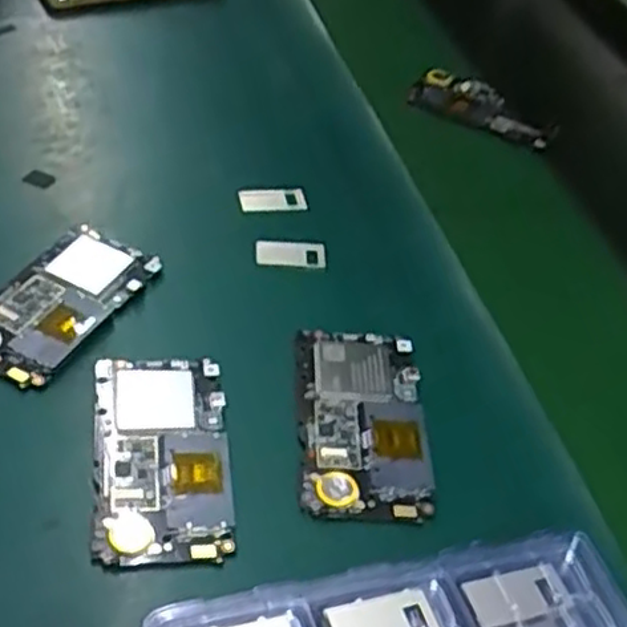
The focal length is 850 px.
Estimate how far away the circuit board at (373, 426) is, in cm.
44.5
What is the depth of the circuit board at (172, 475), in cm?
42.1
